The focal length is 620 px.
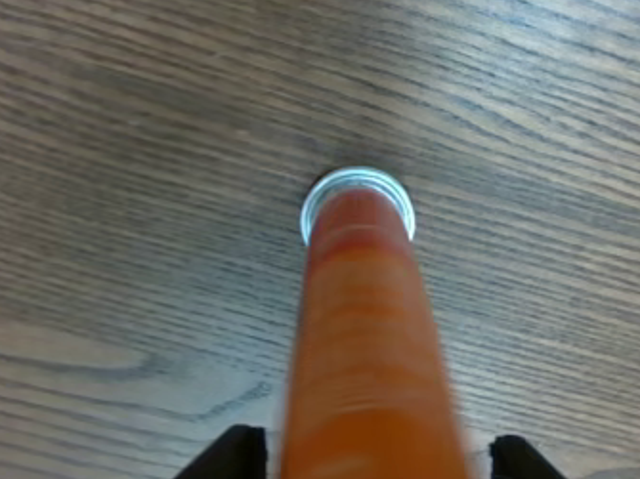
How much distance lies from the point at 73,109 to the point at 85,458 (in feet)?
0.42

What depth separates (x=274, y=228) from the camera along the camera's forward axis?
0.642ft

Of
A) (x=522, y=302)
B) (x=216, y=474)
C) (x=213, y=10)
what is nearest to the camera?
(x=216, y=474)

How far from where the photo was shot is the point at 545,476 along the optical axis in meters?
0.07

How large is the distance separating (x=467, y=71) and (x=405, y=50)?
0.02 meters

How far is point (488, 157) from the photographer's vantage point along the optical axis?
0.18 meters

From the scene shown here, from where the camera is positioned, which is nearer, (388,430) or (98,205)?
(388,430)

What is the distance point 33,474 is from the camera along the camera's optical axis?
9.38 inches

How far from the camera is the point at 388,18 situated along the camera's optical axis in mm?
171

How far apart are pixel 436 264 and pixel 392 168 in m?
0.03

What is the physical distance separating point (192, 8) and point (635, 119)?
0.13 meters

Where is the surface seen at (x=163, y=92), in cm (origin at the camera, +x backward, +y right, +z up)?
(-18.4, -4.5, 4.3)

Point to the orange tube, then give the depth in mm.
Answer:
(363, 371), 90 mm

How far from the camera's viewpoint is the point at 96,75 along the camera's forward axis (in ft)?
0.60

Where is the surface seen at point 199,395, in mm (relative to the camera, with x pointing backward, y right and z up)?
(-220, -41, -54)

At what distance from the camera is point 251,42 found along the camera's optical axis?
0.18 metres

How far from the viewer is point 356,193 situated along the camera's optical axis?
0.18 m

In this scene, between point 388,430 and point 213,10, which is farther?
point 213,10
